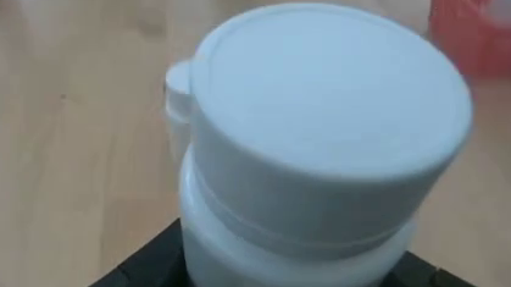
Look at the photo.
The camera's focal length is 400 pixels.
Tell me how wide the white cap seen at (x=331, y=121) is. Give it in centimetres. Somewhere near 3.6 centimetres.
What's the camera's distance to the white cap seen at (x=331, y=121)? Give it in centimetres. It's about 5.1 centimetres away.
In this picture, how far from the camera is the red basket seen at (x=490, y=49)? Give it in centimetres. The camera is 33.1 centimetres from the red basket seen at (x=490, y=49).
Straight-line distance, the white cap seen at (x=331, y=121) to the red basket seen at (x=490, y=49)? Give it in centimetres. Roughly 36.5 centimetres in a straight line.
